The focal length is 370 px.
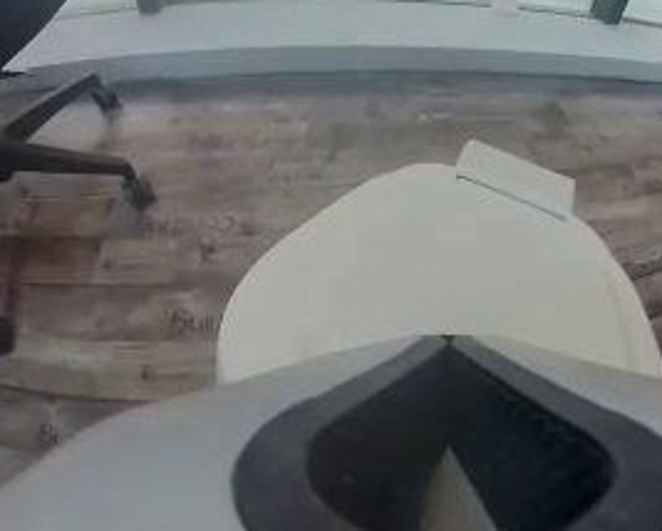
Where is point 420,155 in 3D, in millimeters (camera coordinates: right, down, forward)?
(201, -251, 822)

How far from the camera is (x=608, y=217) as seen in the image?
70.3cm

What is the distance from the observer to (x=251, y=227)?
2.506 ft

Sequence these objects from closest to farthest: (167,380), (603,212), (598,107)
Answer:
(167,380) < (603,212) < (598,107)

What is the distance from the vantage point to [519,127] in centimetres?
84.7

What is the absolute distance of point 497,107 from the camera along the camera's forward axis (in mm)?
883

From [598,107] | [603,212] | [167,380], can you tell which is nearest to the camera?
[167,380]

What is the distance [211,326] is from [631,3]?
71.97 inches

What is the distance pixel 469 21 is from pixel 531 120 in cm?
43.3

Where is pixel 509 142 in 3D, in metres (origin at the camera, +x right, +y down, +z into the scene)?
(0.440, -0.295, 0.822)

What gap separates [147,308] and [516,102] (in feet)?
3.33

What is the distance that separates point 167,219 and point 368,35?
0.72m

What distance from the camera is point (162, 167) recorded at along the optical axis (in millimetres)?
852

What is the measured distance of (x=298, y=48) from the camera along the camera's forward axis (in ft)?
3.03

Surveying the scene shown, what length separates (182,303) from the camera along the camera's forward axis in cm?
70.3

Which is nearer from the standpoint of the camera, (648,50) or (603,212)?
(603,212)

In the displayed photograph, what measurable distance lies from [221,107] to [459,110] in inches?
24.86

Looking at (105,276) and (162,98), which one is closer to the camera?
(105,276)

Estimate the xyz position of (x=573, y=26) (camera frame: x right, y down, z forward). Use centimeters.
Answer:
(85.4, -84.0, 95.8)

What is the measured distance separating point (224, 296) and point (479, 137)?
674 mm

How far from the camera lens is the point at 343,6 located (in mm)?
1024

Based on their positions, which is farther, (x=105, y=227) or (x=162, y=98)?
(x=162, y=98)

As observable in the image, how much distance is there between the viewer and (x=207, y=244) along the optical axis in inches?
29.61
